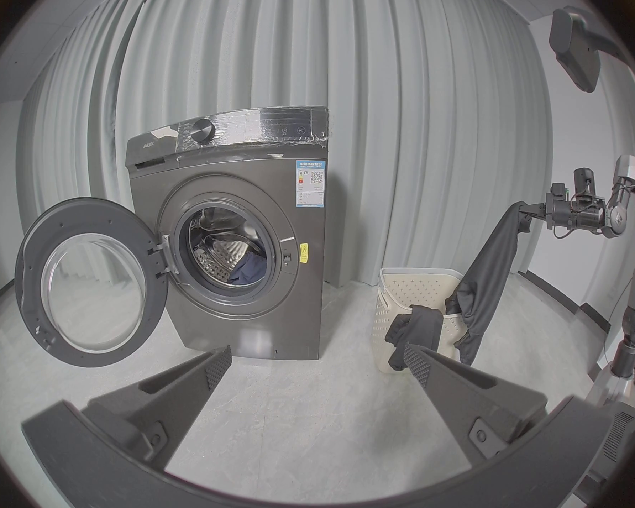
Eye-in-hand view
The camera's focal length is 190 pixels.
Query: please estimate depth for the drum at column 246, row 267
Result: 27.2 inches.
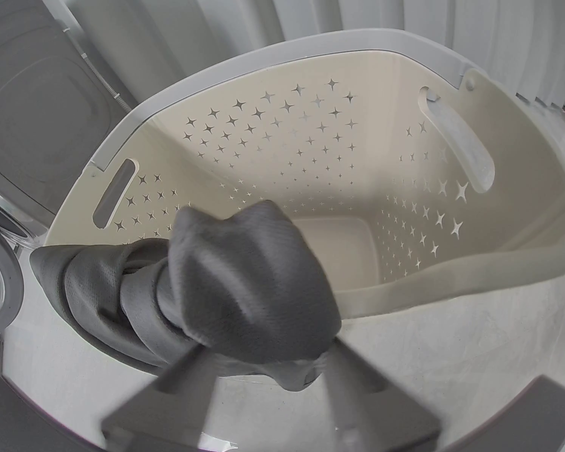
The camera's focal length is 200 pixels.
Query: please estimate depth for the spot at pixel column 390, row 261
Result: 12.1 inches.
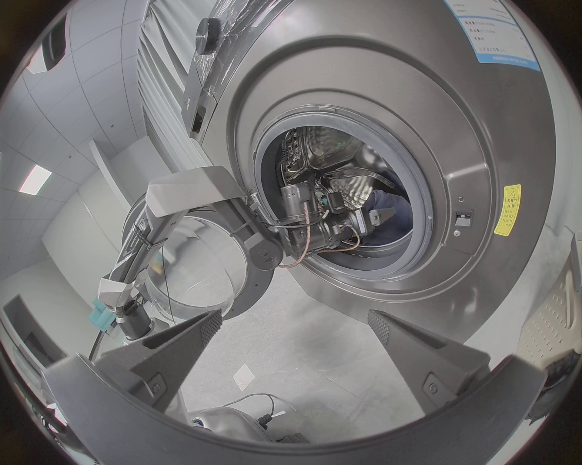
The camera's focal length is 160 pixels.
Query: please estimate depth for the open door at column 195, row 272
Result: 15.6 inches.
